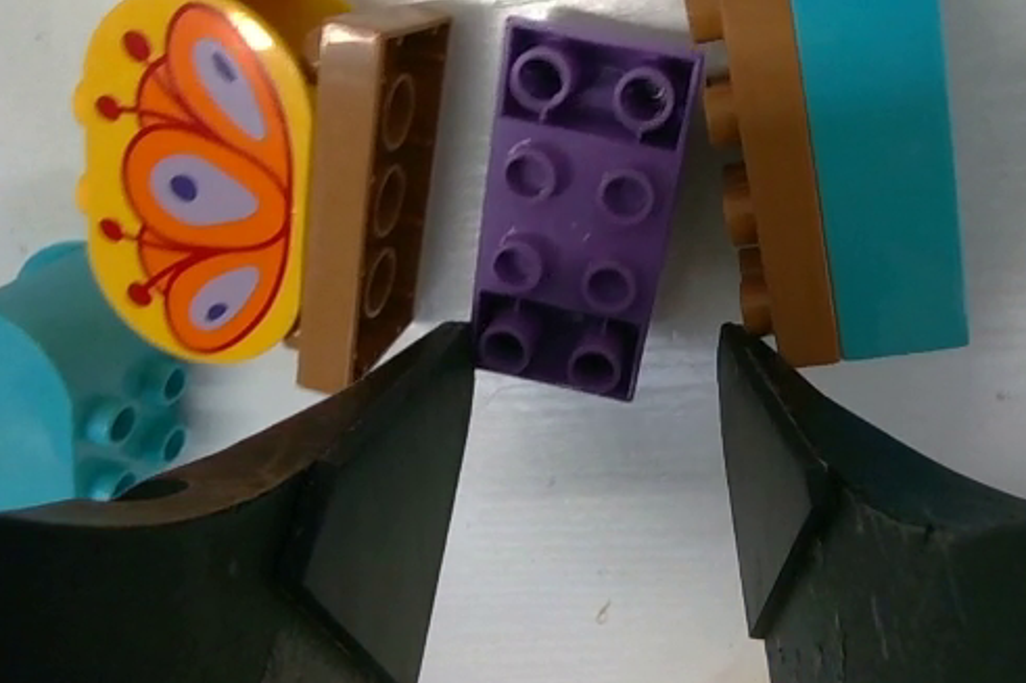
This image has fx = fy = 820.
### Edge to edge, how wide is the purple studded lego?
Something like 31 mm.

### Along the viewing direction, how far away is the purple studded lego?
That's 132 mm.

### Looking at this picture, how long is the purple studded lego?
Roughly 61 mm.

